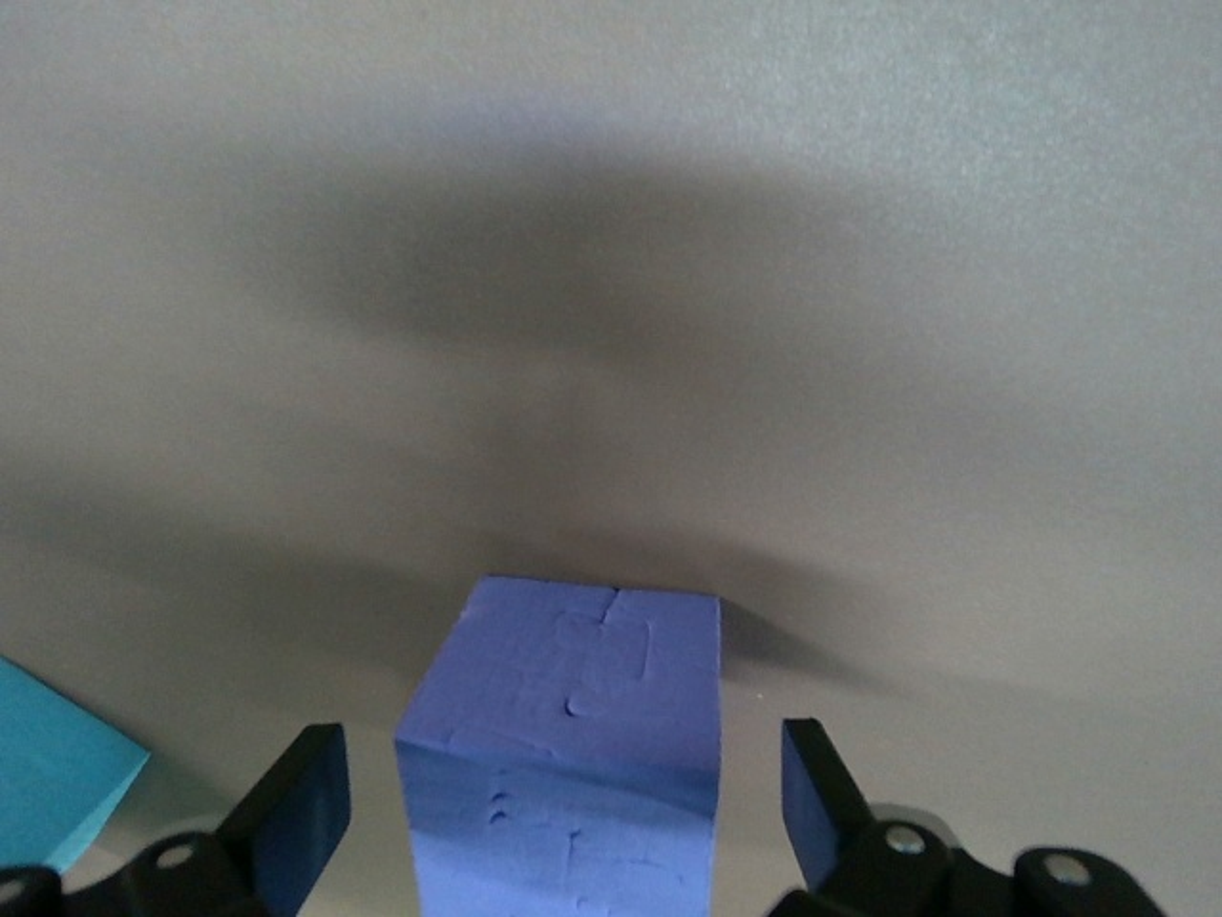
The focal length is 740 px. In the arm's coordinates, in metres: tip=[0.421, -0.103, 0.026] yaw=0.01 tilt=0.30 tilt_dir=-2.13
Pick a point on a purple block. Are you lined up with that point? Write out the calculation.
Purple block: at (573, 746)
Spot straight below the gripper: (566, 730)
Error right in the image ≈ 0.007 m
Error up in the image ≈ 0.017 m (measured in the arm's xy plane; from this camera angle, the point appears below the landing spot)
Image right, in the arm's axes = (cos(yaw), sin(yaw)) = (cos(0.01), sin(0.01)) = (1.000, 0.010)
Image up, in the arm's axes = (-sin(yaw), cos(yaw)) = (-0.010, 1.000)
Move = error right × image right + error up × image up = 0.007 × (1.000, 0.010) + 0.017 × (-0.010, 1.000) = (0.007, 0.017) m
Goal = tip + move = (0.421, -0.103) + (0.007, 0.017) = (0.428, -0.086) m
Length of the move = √(0.007² + 0.017²) = 0.018 m
Lined up (within 0.02 m)? 0.018 < 0.02, so yes
